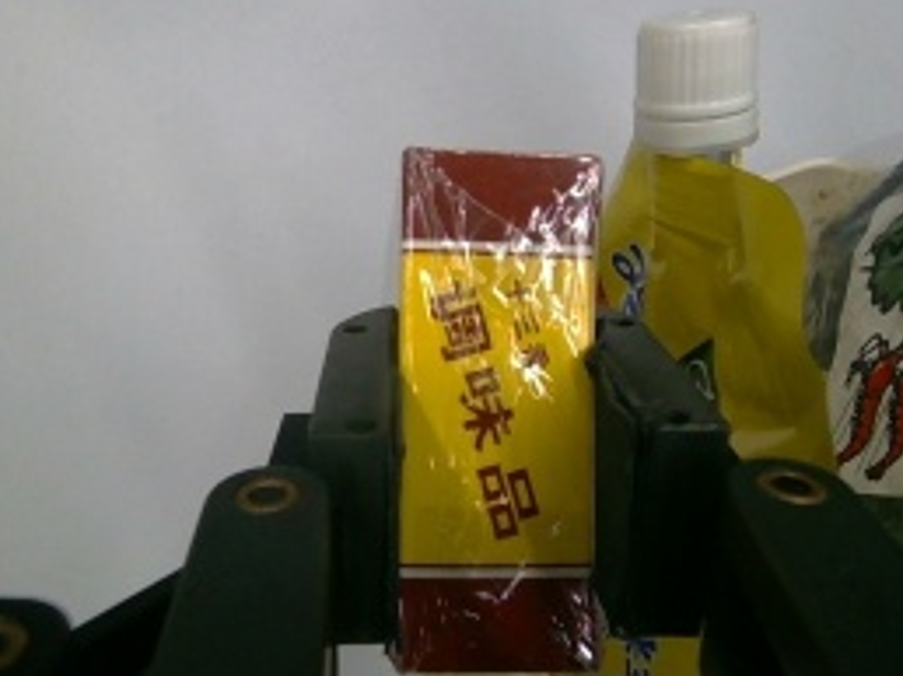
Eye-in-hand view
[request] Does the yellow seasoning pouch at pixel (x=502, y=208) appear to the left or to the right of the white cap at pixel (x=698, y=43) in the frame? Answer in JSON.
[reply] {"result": "left"}
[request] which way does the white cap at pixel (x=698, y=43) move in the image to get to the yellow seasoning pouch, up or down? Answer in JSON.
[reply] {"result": "down"}
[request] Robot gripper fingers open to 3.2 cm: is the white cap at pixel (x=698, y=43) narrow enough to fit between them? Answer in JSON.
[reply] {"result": true}
